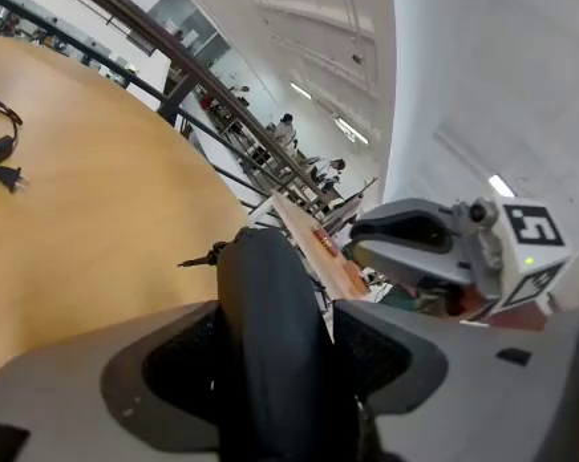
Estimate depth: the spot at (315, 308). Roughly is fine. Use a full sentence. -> The camera is separated from the spot at (315, 308) by 91 millimeters.
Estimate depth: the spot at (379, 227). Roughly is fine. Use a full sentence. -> The camera is separated from the spot at (379, 227) by 171 millimeters.
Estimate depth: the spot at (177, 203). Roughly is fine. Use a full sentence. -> The camera is separated from the spot at (177, 203) by 399 millimeters.
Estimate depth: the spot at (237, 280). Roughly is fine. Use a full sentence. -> The camera is separated from the spot at (237, 280) by 93 millimeters.
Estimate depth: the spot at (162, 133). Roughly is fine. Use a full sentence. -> The camera is separated from the spot at (162, 133) by 520 millimeters.
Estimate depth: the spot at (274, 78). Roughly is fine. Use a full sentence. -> The camera is separated from the spot at (274, 78) by 5138 millimeters.
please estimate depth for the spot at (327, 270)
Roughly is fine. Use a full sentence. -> Along the camera's viewing axis, the spot at (327, 270) is 1185 millimeters out.
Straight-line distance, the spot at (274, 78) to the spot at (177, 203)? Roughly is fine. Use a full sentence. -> As the crow flies, the spot at (274, 78) to the spot at (177, 203) is 6616 millimeters.
